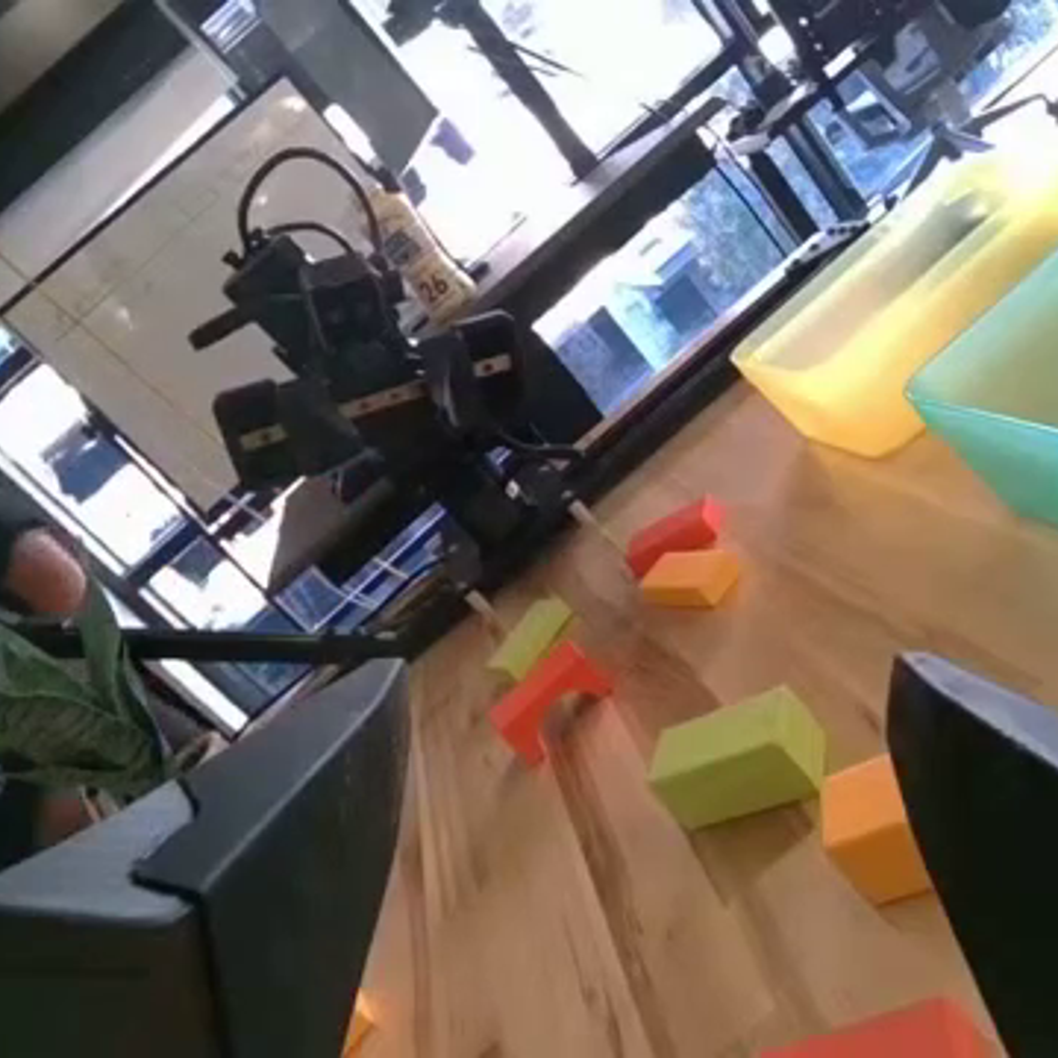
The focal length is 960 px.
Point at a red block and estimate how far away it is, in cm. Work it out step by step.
Pixel: (565, 674)
Endpoints: (510, 741), (589, 662)
Span in the image = √((589 - 510)² + (741 - 662)²) = 112 px
Physical span ≈ 6.2 cm
Distance = focal length · physical span / span in the image = 960 · 6.2 / 112 = 53.1 cm
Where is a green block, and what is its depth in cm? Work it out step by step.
Pixel: (736, 765)
Endpoints: (655, 795), (820, 732)
Span in the image = √((820 - 655)² + (795 - 732)²) = 177 px
Physical span ≈ 6.7 cm
Distance = focal length · physical span / span in the image = 960 · 6.7 / 177 = 36.3 cm
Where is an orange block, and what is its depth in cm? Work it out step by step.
Pixel: (874, 850)
Endpoints: (846, 770), (889, 902)
Span in the image = √((889 - 846)² + (902 - 770)²) = 139 px
Physical span ≈ 4.0 cm
Distance = focal length · physical span / span in the image = 960 · 4.0 / 139 = 27.6 cm
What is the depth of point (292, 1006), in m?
0.07
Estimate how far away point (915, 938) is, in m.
0.28
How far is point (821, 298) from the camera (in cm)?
59.9
